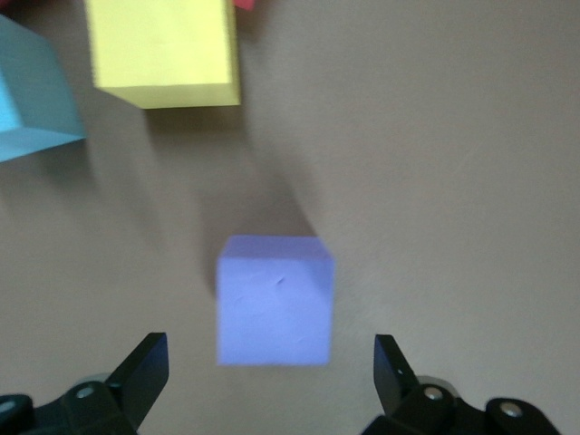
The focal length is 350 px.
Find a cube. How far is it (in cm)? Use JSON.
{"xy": [275, 278], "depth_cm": 18.2}
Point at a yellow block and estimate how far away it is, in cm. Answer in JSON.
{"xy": [164, 53], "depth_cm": 16.4}
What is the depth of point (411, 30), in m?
0.226
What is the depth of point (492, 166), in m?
0.243
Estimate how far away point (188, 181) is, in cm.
23.2
